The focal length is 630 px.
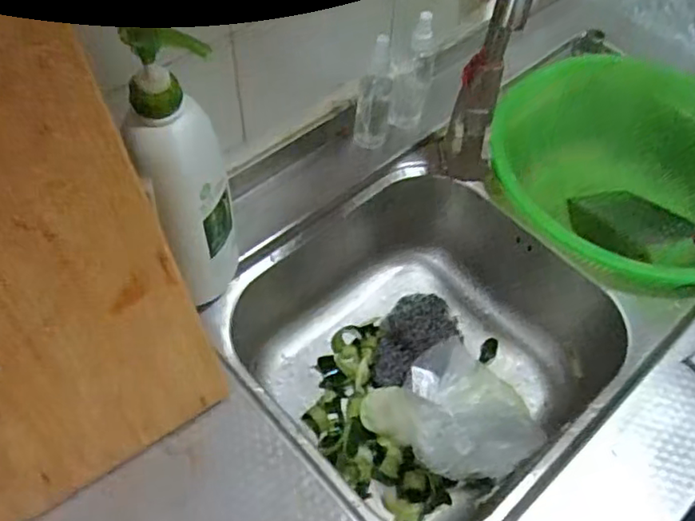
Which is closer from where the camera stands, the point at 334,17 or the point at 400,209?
the point at 334,17

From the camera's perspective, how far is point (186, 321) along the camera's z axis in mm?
510

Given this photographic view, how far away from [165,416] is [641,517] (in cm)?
43.4

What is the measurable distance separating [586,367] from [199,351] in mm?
486

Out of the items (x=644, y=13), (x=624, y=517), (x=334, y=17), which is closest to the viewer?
(x=624, y=517)

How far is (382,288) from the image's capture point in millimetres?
850

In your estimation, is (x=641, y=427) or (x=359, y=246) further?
(x=359, y=246)

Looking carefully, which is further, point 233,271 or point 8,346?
point 233,271

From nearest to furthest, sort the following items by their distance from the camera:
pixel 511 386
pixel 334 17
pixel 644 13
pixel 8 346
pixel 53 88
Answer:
pixel 53 88 → pixel 8 346 → pixel 334 17 → pixel 511 386 → pixel 644 13

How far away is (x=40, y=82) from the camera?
366mm

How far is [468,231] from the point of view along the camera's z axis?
0.826m

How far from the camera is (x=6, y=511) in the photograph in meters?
0.498

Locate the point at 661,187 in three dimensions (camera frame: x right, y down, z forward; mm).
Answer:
(423, -98, 844)

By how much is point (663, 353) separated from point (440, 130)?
0.353 m

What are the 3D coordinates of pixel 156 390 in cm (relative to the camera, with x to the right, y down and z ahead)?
(-15.9, 10.8, 52.3)

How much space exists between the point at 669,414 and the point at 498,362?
0.231 meters

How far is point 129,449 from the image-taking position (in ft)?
1.776

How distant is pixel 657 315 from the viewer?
67.3cm

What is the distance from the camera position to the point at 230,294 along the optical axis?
2.130 ft

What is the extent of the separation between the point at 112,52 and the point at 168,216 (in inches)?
5.15

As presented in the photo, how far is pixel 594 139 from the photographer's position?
84.0cm

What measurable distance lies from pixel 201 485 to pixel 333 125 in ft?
1.390

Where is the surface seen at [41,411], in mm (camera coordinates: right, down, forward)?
(-231, 114, 474)
